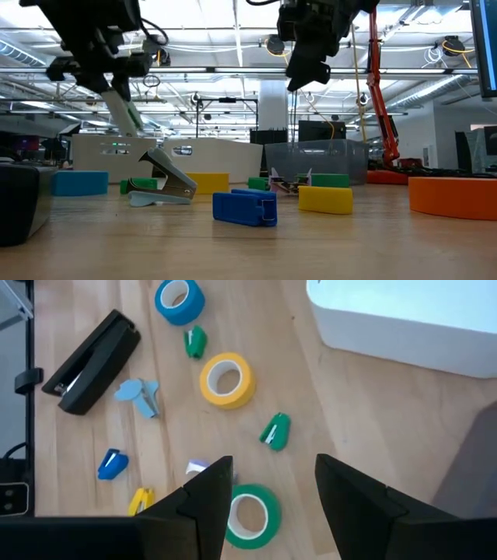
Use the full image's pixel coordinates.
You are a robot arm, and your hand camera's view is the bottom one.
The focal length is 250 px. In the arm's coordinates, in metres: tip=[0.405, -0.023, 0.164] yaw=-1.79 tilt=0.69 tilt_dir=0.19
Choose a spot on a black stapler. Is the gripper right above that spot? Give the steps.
Black stapler: pixel (94, 361)
Spot straight below the gripper: (309, 479)
Error right in the image ≈ -0.269 m
Error up in the image ≈ 0.154 m
Image right, in the arm's axes = (cos(yaw), sin(yaw)) = (cos(-1.79), sin(-1.79)) = (-0.217, -0.976)
Image up, in the arm's axes = (-sin(yaw), cos(yaw)) = (0.976, -0.217)
Move = error right * image right + error up * image up = -0.269 * (-0.217, -0.976) + 0.154 * (0.976, -0.217) = (0.209, 0.229) m
New position = tip + move = (0.405, -0.023) + (0.209, 0.229) = (0.614, 0.206) m
Distance to move = sqrt(0.209^2 + 0.229^2) = 0.310 m
Lined up (within 0.02 m)? 0.310 >= 0.02, so no
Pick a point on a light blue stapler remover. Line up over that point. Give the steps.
Light blue stapler remover: pixel (141, 397)
Spot straight below the gripper: (309, 479)
Error right in the image ≈ -0.187 m
Error up in the image ≈ 0.097 m
Image right, in the arm's axes = (cos(yaw), sin(yaw)) = (cos(-1.79), sin(-1.79)) = (-0.217, -0.976)
Image up, in the arm's axes = (-sin(yaw), cos(yaw)) = (0.976, -0.217)
Move = error right * image right + error up * image up = -0.187 * (-0.217, -0.976) + 0.097 * (0.976, -0.217) = (0.135, 0.161) m
New position = tip + move = (0.405, -0.023) + (0.135, 0.161) = (0.540, 0.138) m
Distance to move = sqrt(0.135^2 + 0.161^2) = 0.210 m
Lined up to begin with (within 0.02 m)? 0.210 >= 0.02, so no
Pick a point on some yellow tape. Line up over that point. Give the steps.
Yellow tape: pixel (227, 380)
Spot straight below the gripper: (309, 479)
Error right in the image ≈ -0.091 m
Error up in the image ≈ 0.118 m
Image right, in the arm's axes = (cos(yaw), sin(yaw)) = (cos(-1.79), sin(-1.79)) = (-0.217, -0.976)
Image up, in the arm's axes = (-sin(yaw), cos(yaw)) = (0.976, -0.217)
Move = error right * image right + error up * image up = -0.091 * (-0.217, -0.976) + 0.118 * (0.976, -0.217) = (0.135, 0.063) m
New position = tip + move = (0.405, -0.023) + (0.135, 0.063) = (0.540, 0.040) m
Distance to move = sqrt(0.135^2 + 0.063^2) = 0.149 m
Lined up to begin with (within 0.02 m)? 0.149 >= 0.02, so no
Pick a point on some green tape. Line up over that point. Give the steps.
Green tape: pixel (252, 514)
Spot straight below the gripper: (309, 479)
Error right in the image ≈ -0.062 m
Error up in the image ≈ -0.036 m
Image right, in the arm's axes = (cos(yaw), sin(yaw)) = (cos(-1.79), sin(-1.79)) = (-0.217, -0.976)
Image up, in the arm's axes = (-sin(yaw), cos(yaw)) = (0.976, -0.217)
Move = error right * image right + error up * image up = -0.062 * (-0.217, -0.976) + (-0.036) * (0.976, -0.217) = (-0.022, 0.068) m
New position = tip + move = (0.405, -0.023) + (-0.022, 0.068) = (0.383, 0.045) m
Distance to move = sqrt((-0.022)^2 + 0.068^2) = 0.071 m
Lined up to begin with (within 0.02 m)? 0.071 >= 0.02, so no
